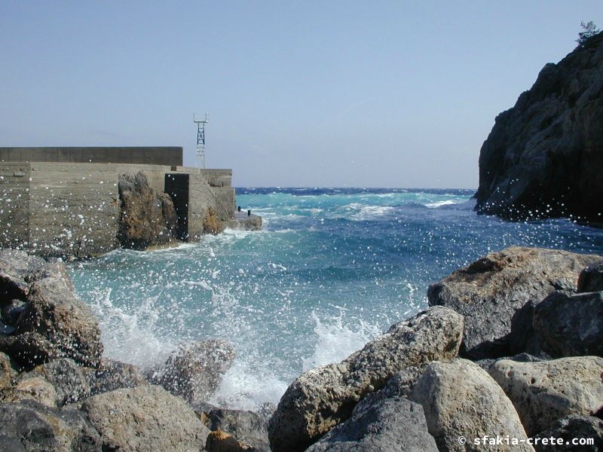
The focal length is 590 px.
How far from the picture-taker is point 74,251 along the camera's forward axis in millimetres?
10562

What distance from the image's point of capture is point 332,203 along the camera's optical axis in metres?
45.8

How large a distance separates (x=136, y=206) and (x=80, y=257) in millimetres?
1630

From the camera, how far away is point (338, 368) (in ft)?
10.8

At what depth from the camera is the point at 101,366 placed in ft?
16.0

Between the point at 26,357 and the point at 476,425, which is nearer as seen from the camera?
the point at 476,425

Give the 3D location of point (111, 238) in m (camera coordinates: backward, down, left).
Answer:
(-11.30, 0.24, 3.67)

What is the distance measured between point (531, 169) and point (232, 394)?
19810mm

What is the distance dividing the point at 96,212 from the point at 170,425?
8.35 meters

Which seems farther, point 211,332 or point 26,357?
point 211,332

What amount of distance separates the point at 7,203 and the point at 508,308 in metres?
8.18

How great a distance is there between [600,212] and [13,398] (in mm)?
19872

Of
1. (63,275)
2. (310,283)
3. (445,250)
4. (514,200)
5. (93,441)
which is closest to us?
(93,441)

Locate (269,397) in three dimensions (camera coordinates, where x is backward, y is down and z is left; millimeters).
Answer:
(-5230, 1531, 286)

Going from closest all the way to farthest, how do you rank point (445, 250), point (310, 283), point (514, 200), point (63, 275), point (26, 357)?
point (26, 357), point (63, 275), point (310, 283), point (445, 250), point (514, 200)

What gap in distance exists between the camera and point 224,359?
18.8 ft

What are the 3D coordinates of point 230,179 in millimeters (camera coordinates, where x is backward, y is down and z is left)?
(-19656, -1556, 2391)

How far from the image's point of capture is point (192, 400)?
5059mm

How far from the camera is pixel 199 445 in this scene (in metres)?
3.39

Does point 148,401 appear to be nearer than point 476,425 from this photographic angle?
No

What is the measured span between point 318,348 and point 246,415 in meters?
2.09

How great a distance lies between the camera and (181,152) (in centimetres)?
1581

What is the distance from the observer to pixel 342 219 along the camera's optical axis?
25141mm
